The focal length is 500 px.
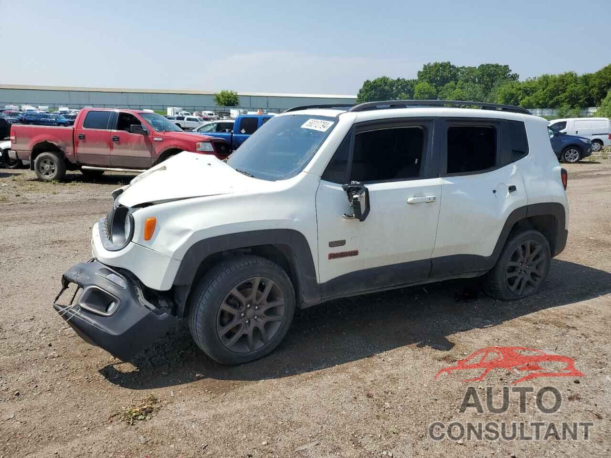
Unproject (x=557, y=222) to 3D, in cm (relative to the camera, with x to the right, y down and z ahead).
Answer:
(267, -7, 527)

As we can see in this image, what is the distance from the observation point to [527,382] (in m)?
3.62

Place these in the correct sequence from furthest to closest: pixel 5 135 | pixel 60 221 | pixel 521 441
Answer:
pixel 5 135 → pixel 60 221 → pixel 521 441

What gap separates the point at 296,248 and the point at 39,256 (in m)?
4.38

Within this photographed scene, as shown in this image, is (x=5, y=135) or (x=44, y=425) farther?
(x=5, y=135)

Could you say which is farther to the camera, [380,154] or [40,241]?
[40,241]

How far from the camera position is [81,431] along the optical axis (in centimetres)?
305

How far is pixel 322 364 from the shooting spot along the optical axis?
390 centimetres

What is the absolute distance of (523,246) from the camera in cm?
514

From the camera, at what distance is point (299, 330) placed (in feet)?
14.8

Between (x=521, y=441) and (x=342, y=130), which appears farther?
(x=342, y=130)

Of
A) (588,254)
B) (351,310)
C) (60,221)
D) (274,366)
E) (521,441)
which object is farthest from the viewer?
(60,221)

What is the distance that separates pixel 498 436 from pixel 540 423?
1.08 ft

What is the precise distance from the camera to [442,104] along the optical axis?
474cm

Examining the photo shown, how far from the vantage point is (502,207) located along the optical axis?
15.6 feet

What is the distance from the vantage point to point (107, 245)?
369 cm

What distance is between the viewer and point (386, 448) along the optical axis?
2918 millimetres

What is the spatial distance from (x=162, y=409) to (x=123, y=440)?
349mm

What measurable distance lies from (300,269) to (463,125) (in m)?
2.15

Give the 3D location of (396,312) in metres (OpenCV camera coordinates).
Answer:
(0.90, 0.83, 4.93)

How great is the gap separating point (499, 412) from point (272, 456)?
4.99 ft

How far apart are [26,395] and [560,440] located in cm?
348

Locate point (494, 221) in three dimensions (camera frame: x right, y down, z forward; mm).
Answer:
(1794, -75, 4727)
